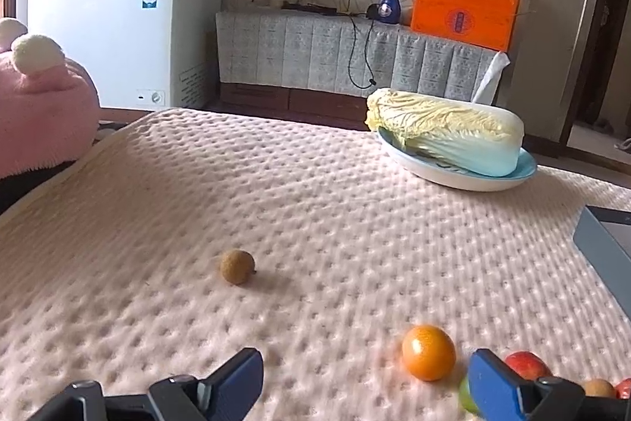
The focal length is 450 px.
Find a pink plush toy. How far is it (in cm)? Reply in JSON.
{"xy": [16, 109], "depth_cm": 31.4}
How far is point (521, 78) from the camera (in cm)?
203.9
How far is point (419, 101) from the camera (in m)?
0.517
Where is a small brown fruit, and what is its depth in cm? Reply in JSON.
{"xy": [237, 265], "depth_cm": 30.0}
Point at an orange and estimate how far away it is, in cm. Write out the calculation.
Pixel: (429, 354)
Edges: (429, 325), (429, 381)
Size in pixels = 381 - 325 = 56 px
True size ≈ 3.3 cm
Distance = focal length · true size / size in pixels = 450 · 3.3 / 56 = 26.5 cm
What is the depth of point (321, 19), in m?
1.640
